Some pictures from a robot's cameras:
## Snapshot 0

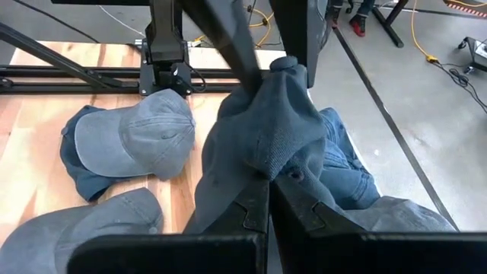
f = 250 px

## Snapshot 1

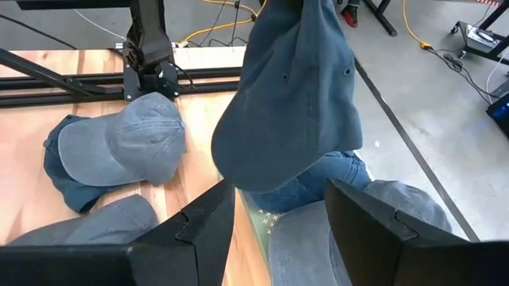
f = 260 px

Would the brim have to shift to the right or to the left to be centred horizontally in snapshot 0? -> Right
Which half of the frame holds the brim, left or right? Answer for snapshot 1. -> Left
